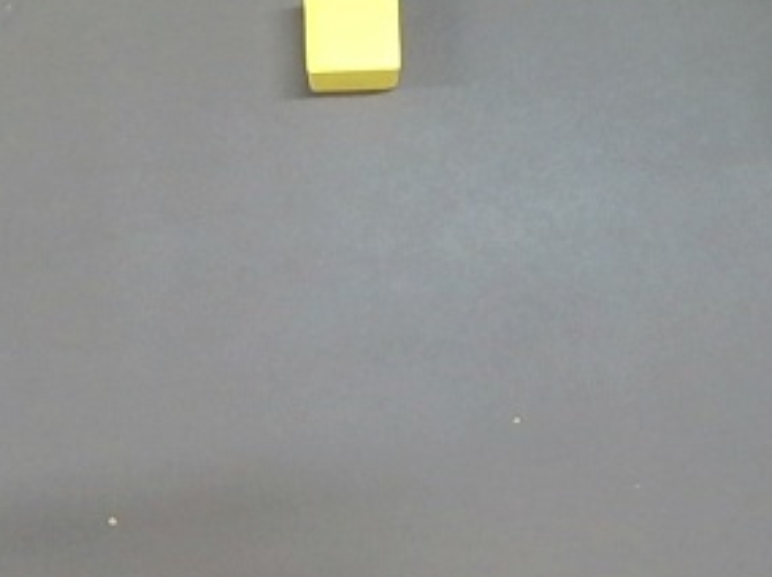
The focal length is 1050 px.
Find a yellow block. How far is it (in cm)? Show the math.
Pixel: (350, 9)
Endpoints: (307, 32), (399, 32)
Size in the image = 399 - 307 = 92 px
True size ≈ 4.8 cm
Depth = focal length · true size / size in the image = 1050 · 4.8 / 92 = 54.8 cm
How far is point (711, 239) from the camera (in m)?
0.601
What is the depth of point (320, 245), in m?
0.604
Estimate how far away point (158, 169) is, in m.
0.600
